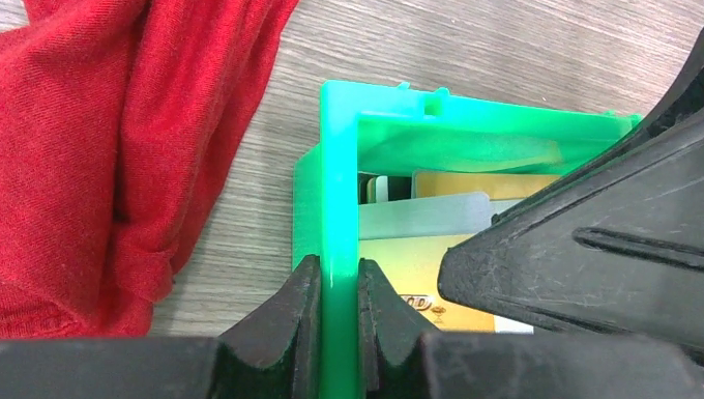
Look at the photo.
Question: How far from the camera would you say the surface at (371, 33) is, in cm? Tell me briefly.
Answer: 22 centimeters.

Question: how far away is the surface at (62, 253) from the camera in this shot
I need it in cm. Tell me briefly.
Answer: Looks like 12 centimeters.

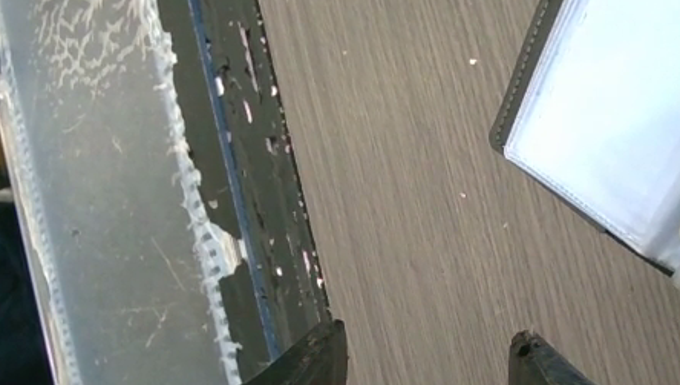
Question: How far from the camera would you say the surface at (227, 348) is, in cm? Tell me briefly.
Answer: 42 centimeters.

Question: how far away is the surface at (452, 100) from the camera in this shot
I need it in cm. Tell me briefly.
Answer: Looks like 25 centimeters.

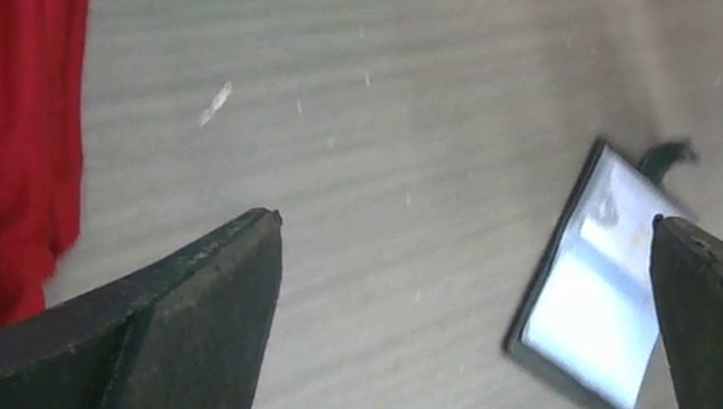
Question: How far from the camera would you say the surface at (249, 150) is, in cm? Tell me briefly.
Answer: 37 centimeters.

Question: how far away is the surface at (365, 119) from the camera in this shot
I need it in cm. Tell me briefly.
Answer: Looks like 39 centimeters.

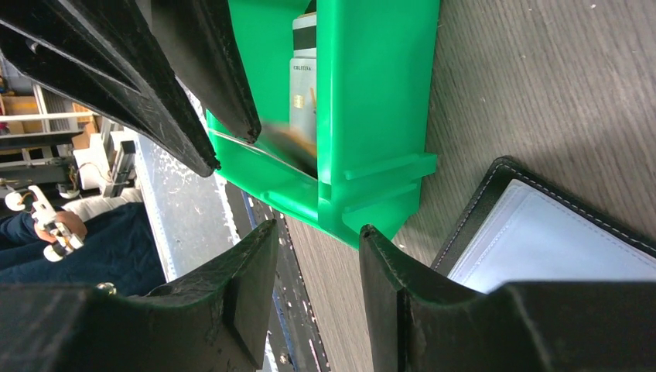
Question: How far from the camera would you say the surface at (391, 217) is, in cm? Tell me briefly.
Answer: 17 centimeters.

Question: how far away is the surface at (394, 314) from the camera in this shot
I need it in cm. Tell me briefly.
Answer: Looks like 7 centimeters.

